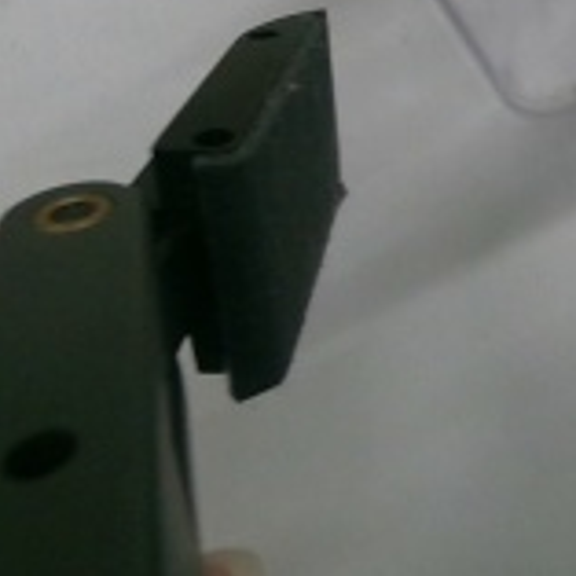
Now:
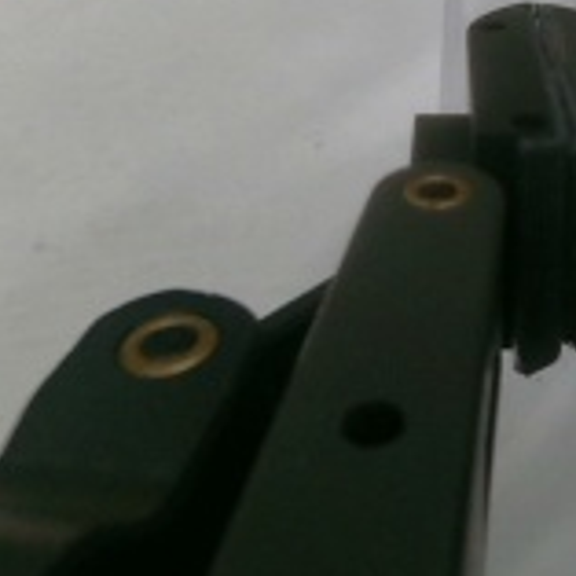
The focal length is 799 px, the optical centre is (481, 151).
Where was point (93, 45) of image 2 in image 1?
out of view
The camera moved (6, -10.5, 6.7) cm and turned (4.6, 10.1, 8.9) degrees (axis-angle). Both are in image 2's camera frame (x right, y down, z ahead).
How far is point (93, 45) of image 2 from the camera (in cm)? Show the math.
In image 1: out of view, so can't triangulate
Depth ~ 16.9 cm
